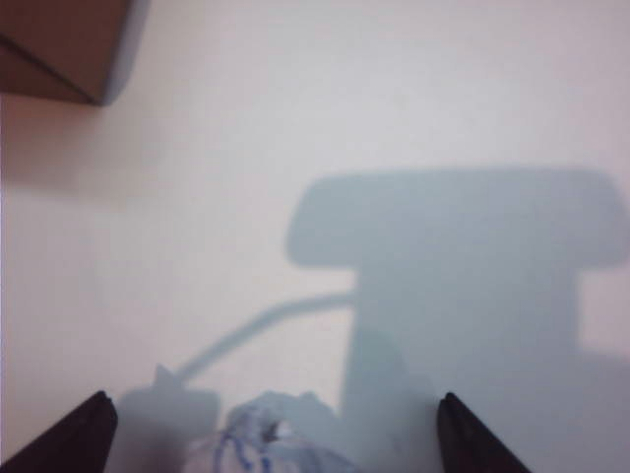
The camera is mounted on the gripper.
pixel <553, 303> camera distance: 11 cm
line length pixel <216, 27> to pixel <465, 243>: 10 cm
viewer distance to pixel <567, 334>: 11 cm
